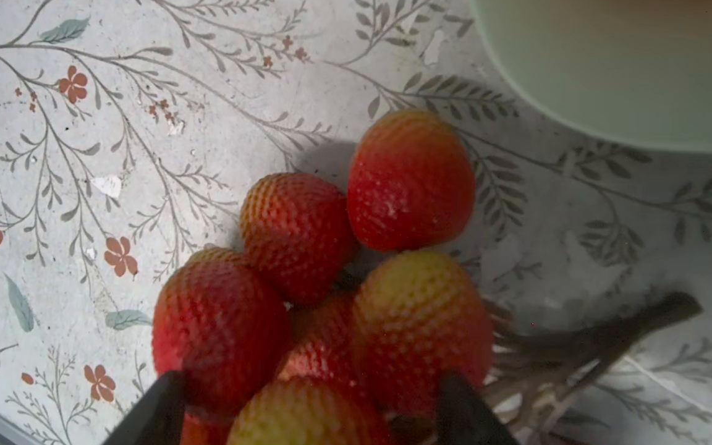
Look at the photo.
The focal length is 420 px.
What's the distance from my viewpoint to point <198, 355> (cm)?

9.8 cm from the camera.

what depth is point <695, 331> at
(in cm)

About 13.8 cm from the camera.

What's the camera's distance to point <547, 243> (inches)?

About 5.5 in.

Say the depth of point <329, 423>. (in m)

About 0.086 m from the camera.

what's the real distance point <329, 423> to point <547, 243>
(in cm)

Just about 9.0 cm.

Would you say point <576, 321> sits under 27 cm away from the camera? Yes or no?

yes

